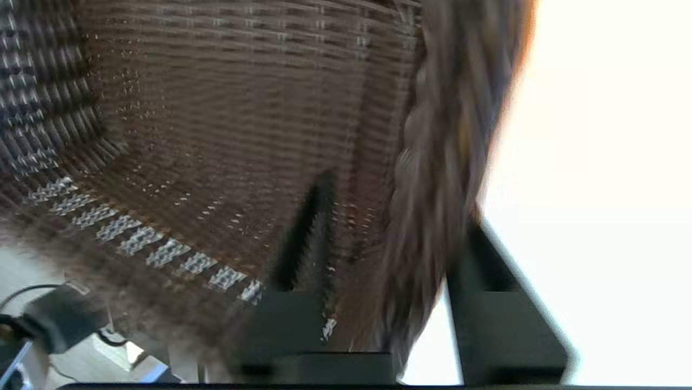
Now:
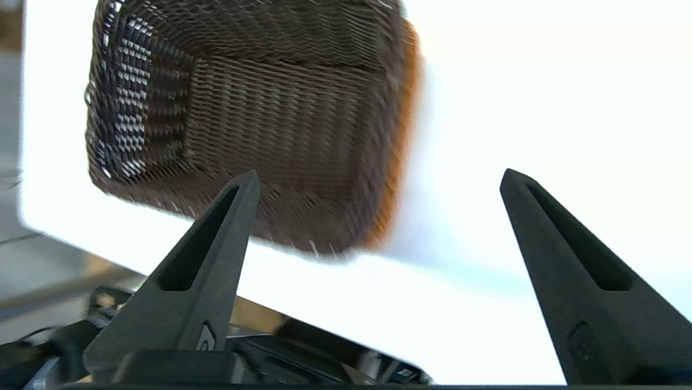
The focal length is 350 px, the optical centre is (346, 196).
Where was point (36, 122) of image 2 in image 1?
out of view
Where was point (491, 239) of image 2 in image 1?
[570, 265]
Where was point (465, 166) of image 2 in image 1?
[550, 158]
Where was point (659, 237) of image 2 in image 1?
out of view
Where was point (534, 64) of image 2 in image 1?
out of view
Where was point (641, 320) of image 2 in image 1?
on the gripper
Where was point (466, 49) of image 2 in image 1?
out of view
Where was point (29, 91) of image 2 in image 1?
out of view
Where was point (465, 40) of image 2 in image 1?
out of view
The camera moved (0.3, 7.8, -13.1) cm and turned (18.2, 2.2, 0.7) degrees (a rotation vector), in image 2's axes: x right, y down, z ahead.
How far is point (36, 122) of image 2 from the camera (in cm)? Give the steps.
Same point in image 1: out of view, so can't triangulate
Depth ≈ 61.9 cm
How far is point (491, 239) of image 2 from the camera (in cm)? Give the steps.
Same point in image 1: (570, 265)
Lens distortion: small
Corrected for the turn = (570, 265) rotated by (-18.2, -2.2, -0.7) degrees = (579, 386)
Parallax in y = 386 - 239 = 147 px
Pixels from centre = 386 - 196 = 190 px
Depth = (focal length * move down - pixels from centre * move ahead) / parallax = (350 * 7.8 - 190 * (-13.1)) / 147 = (2730 - (-2489)) / 147 = 5219 / 147 = 35.5 cm
